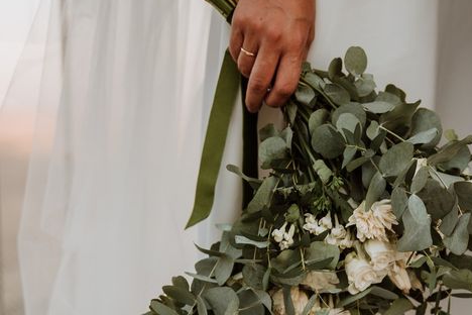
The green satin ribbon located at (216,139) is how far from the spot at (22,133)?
Around 0.49 metres
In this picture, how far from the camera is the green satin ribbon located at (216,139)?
Around 1.24 metres
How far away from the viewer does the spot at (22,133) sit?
Around 1.64 metres
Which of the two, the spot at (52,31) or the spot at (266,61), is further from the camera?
The spot at (52,31)
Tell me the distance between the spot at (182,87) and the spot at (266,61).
Around 0.38 metres
